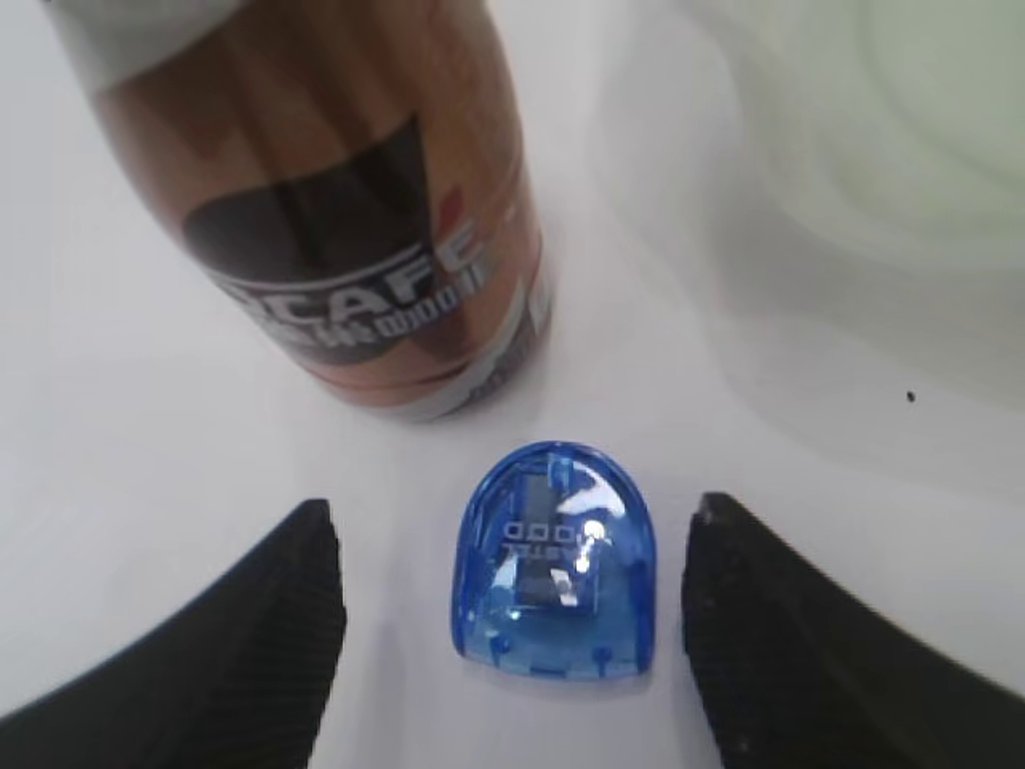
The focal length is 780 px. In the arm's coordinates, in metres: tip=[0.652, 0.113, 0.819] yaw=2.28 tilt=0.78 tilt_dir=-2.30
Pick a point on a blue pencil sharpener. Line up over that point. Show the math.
Blue pencil sharpener: pixel (554, 561)
Where the gripper would land: (522, 535)
Offset right in the picture ≈ 0.005 m
Offset up in the picture ≈ -0.005 m
Picture right, in the arm's axes = (cos(yaw), sin(yaw)) = (cos(2.28), sin(2.28)) = (-0.651, 0.759)
Picture up, in the arm's axes = (-sin(yaw), cos(yaw)) = (-0.759, -0.651)
Move = offset right × picture right + offset up × picture up = 0.005 × (-0.651, 0.759) + (-0.005) × (-0.759, -0.651) = (0.001, 0.007) m
Target = tip + move = (0.652, 0.113) + (0.001, 0.007) = (0.653, 0.120) m
Length of the move = √(0.001² + 0.007²) = 0.007 m
Lined up already (within 0.02 m)? 0.007 < 0.02, so yes
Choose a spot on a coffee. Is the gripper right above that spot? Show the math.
Coffee: pixel (353, 209)
Where the gripper would land: (522, 535)
Offset right in the picture ≈ -0.015 m
Offset up in the picture ≈ 0.034 m
Picture right, in the arm's axes = (cos(yaw), sin(yaw)) = (cos(2.28), sin(2.28)) = (-0.651, 0.759)
Picture up, in the arm's axes = (-sin(yaw), cos(yaw)) = (-0.759, -0.651)
Move = offset right × picture right + offset up × picture up = -0.015 × (-0.651, 0.759) + 0.034 × (-0.759, -0.651) = (-0.016, -0.034) m
Target = tip + move = (0.652, 0.113) + (-0.016, -0.034) = (0.636, 0.079) m
Length of the move = √((-0.016)² + (-0.034)²) = 0.038 m
Lined up (within 0.02 m)? 0.038 ≥ 0.02, so no
